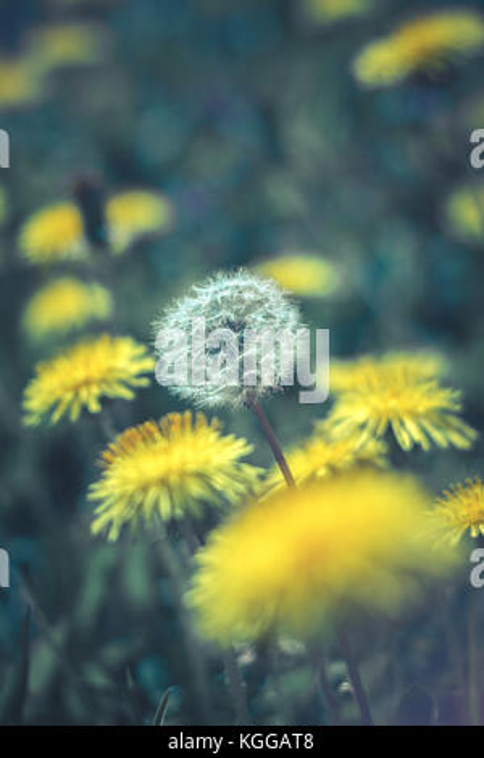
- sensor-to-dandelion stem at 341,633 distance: 25 centimeters
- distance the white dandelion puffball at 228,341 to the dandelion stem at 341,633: 8 centimeters
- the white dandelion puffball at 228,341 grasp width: 4 centimeters
